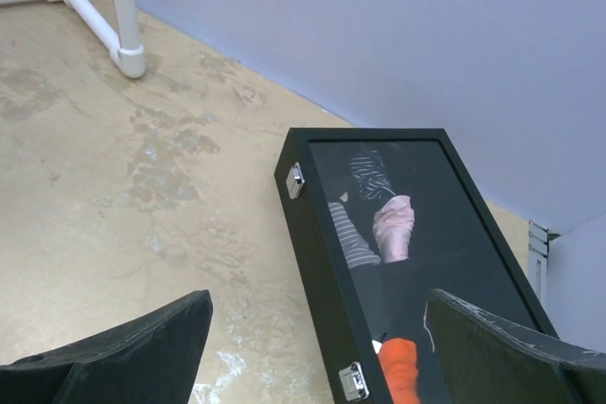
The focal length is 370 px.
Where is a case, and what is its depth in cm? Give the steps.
Position in the image: (397, 237)
Opposite edges: (303, 283), (499, 231)
Apparent span = sqrt((499 - 303)^2 + (283 - 231)^2) = 203 px
Real span: about 26.1 cm
Depth = focal length * real span / apparent span = 370 * 26.1 / 203 = 47.6 cm
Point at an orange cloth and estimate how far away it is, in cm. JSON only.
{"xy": [397, 353], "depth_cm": 37.3}
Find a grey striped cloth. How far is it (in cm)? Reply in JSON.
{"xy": [360, 256], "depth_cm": 42.4}
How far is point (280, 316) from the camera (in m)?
0.418
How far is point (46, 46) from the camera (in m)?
0.514
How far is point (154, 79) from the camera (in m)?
0.545
